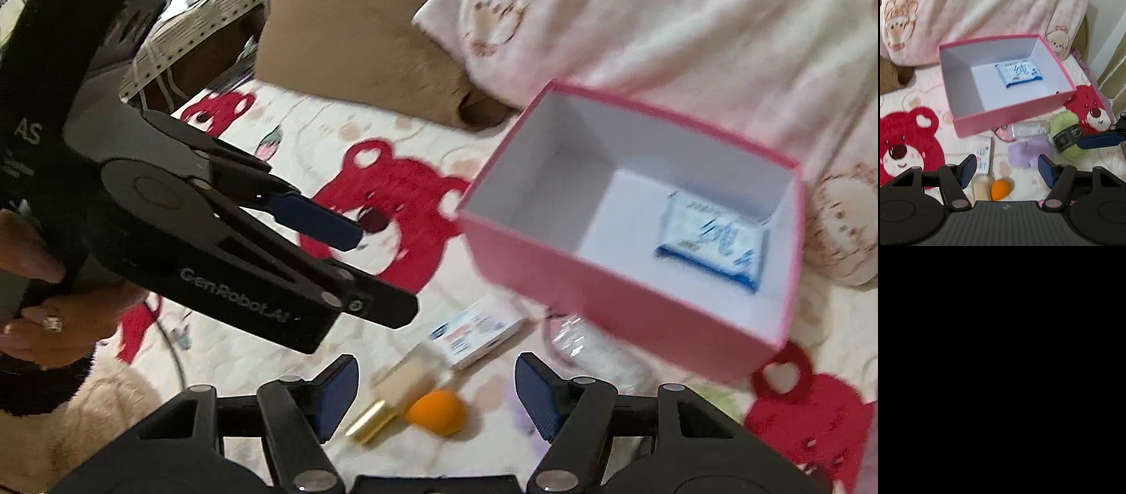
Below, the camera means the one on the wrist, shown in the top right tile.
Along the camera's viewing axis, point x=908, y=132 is 33.7 cm out.
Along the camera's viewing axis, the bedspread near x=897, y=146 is 31.6 cm out.
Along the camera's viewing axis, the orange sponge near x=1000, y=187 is 30.4 cm out.
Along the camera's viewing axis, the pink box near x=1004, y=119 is 33.9 cm out.
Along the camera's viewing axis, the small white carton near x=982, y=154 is 33.7 cm out.
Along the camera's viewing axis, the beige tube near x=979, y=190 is 29.7 cm out.
